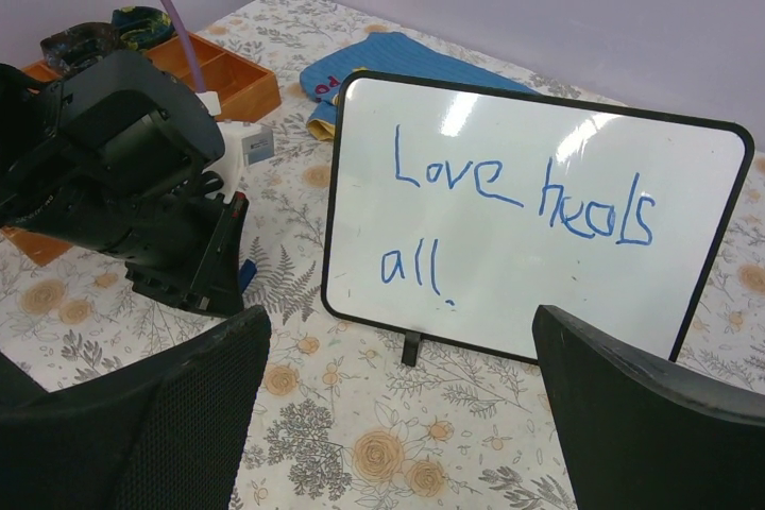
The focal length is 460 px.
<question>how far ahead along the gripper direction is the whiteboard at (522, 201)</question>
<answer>That'd be 0.177 metres.</answer>
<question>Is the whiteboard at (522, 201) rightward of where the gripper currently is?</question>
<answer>Yes</answer>
